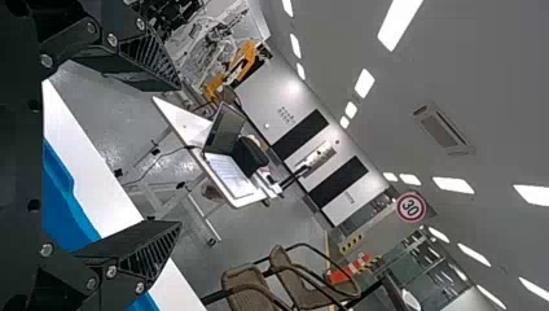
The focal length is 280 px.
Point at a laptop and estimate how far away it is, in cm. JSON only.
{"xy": [229, 121], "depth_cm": 132.1}
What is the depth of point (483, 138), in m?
3.236
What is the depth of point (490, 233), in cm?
498.8
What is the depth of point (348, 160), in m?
8.624
